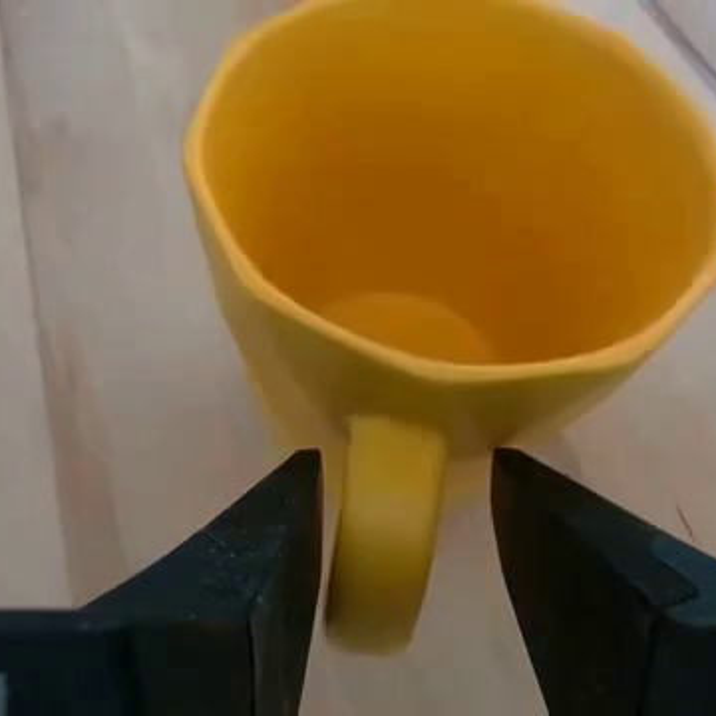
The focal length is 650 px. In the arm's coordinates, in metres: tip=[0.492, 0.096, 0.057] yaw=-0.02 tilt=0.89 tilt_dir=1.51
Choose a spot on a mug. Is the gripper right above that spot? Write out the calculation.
Mug: at (458, 172)
Spot straight below the gripper: (414, 474)
Offset right in the image ≈ 0.014 m
Offset up in the image ≈ 0.076 m
Image right, in the arm's axes = (cos(yaw), sin(yaw)) = (cos(-0.02), sin(-0.02)) = (1.000, -0.020)
Image up, in the arm's axes = (-sin(yaw), cos(yaw)) = (0.020, 1.000)
Move = offset right * image right + offset up * image up = 0.014 * (1.000, -0.020) + 0.076 * (0.020, 1.000) = (0.016, 0.076) m
Goal = tip + move = (0.492, 0.096) + (0.016, 0.076) = (0.508, 0.172) m
Length of the move = sqrt(0.016^2 + 0.076^2) = 0.078 m
Lined up (within 0.02 m)? 0.078 >= 0.02, so no
